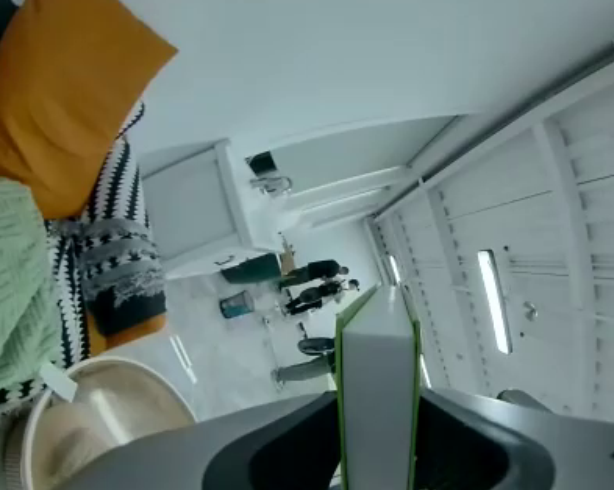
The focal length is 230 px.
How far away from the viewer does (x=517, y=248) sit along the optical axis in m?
1.67

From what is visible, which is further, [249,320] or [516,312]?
[249,320]

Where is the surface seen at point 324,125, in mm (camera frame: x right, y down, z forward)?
(68, -627, 1199)

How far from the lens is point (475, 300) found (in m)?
2.57

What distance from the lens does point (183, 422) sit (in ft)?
2.08

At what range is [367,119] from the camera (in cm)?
122.0

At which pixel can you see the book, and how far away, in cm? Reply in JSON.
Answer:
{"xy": [378, 362], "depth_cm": 8.1}

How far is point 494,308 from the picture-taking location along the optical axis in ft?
5.83

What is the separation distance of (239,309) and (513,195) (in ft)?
9.01

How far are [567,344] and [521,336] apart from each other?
0.65 m

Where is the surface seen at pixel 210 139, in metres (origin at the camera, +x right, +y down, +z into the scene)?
(-0.437, -0.462, 1.030)

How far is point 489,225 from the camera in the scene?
2016 mm

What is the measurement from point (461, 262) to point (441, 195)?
0.97 m

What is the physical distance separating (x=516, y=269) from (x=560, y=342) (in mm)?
859

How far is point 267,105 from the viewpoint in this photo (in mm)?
925

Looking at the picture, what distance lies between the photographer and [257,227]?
4.090 ft

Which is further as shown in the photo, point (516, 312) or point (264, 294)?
point (264, 294)

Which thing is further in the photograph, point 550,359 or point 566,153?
point 550,359
